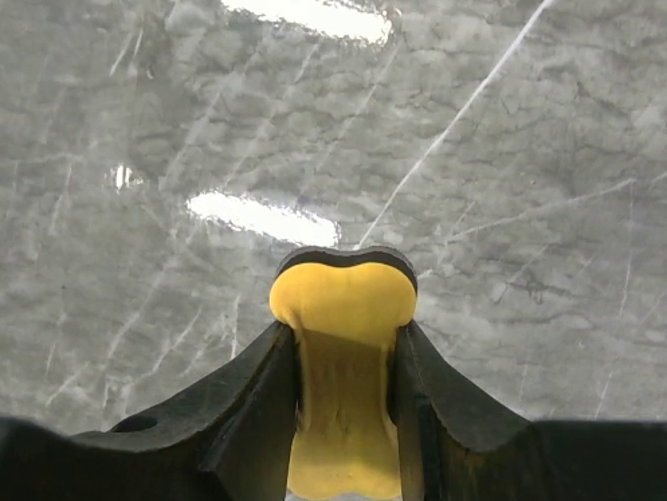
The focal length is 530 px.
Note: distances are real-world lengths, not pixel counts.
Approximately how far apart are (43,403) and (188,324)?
128 millimetres

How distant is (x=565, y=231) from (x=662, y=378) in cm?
9.5

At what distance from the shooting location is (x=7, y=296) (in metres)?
0.34

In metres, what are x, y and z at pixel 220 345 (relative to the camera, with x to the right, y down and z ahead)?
(-0.066, 0.056, 0.315)

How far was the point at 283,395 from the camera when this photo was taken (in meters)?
0.09

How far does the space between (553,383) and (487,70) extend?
0.17 metres

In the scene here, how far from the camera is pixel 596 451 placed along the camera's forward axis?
3.3 centimetres

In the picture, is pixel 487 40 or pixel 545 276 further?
pixel 545 276

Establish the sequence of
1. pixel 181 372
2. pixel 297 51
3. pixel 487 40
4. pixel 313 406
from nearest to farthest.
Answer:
pixel 313 406, pixel 487 40, pixel 297 51, pixel 181 372

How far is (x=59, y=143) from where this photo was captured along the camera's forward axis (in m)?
0.30

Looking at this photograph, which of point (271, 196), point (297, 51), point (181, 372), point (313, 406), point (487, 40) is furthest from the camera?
point (181, 372)

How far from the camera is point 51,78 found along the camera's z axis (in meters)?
0.29

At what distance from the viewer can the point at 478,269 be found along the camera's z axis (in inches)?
10.63

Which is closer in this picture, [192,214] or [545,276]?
[545,276]

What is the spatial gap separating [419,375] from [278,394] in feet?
0.09

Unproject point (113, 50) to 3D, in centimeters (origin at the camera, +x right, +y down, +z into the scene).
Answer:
(-11.4, -10.4, 28.2)

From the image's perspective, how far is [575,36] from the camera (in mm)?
233

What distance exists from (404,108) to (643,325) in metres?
0.16

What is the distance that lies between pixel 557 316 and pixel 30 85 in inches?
12.19

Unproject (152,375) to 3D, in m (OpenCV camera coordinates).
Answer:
(-0.112, 0.077, 0.332)

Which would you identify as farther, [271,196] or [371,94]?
[271,196]

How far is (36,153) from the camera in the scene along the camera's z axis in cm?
30.8

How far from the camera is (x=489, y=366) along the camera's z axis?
0.926ft
